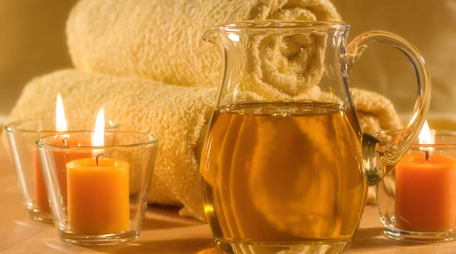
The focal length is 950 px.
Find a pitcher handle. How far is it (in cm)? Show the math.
Location: (411, 130)
Edges: (377, 183), (393, 34)
Span in pixels = sqrt((393 - 377)**2 + (183 - 34)**2) = 150 px
Physical span ~ 8.3 cm
Distance = focal length * physical span / span in pixels = 950 * 8.3 / 150 = 52.6 cm
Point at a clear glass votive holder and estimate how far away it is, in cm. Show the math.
Location: (98, 184)
Edges: (89, 244), (105, 132)
Span in pixels = sqrt((105 - 89)**2 + (244 - 132)**2) = 113 px
Physical span ~ 6.8 cm
Distance = focal length * physical span / span in pixels = 950 * 6.8 / 113 = 57.2 cm
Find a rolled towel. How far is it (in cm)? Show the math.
Location: (158, 120)
Edges: (16, 105), (399, 126)
Span in pixels = sqrt((399 - 16)**2 + (126 - 105)**2) = 384 px
Physical span ~ 25.5 cm
Distance = focal length * physical span / span in pixels = 950 * 25.5 / 384 = 63.1 cm
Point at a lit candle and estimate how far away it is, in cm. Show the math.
Location: (98, 190)
Edges: (98, 233), (100, 111)
Span in pixels = sqrt((100 - 98)**2 + (233 - 111)**2) = 122 px
Physical span ~ 7.3 cm
Distance = focal length * physical span / span in pixels = 950 * 7.3 / 122 = 56.8 cm
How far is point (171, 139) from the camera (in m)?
0.596
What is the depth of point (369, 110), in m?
0.630
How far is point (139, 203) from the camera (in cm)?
58.0
